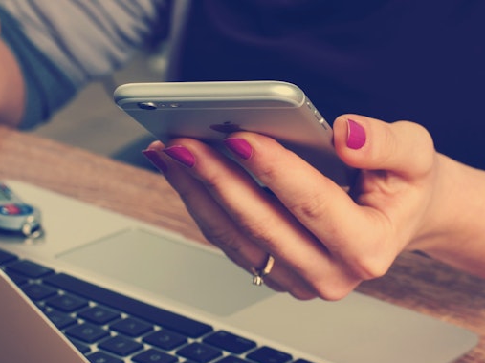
the laptop trackpad at <170, 270> camera range: 0.621m.
the space bar key at <130, 306> distance from viewpoint: 0.572m.
